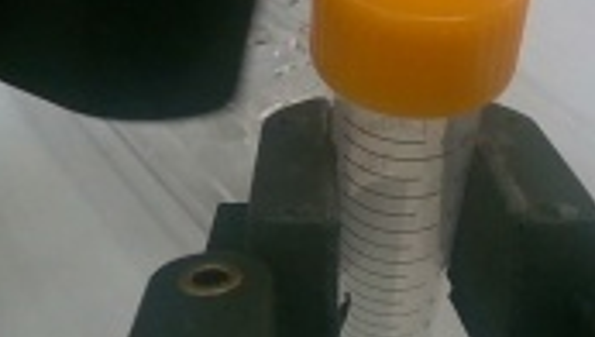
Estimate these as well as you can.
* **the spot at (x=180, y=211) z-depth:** 229mm
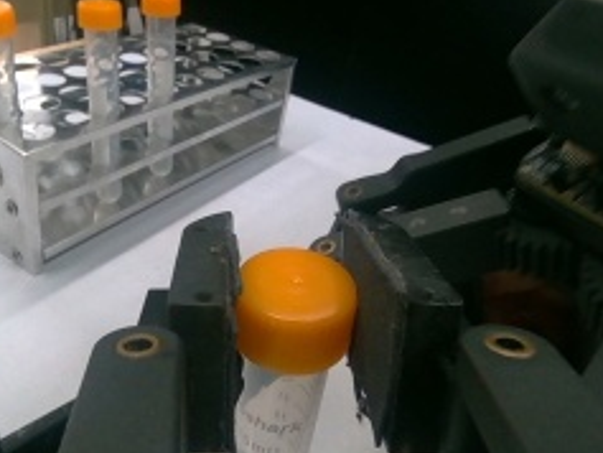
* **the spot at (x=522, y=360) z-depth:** 73mm
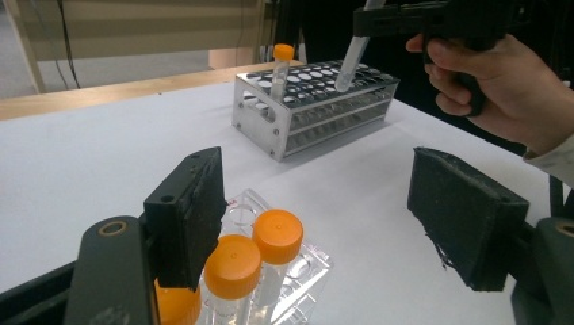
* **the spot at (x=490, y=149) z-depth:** 476mm
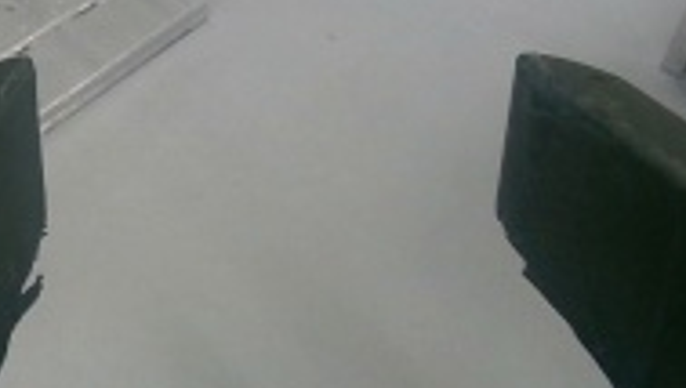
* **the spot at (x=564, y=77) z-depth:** 97mm
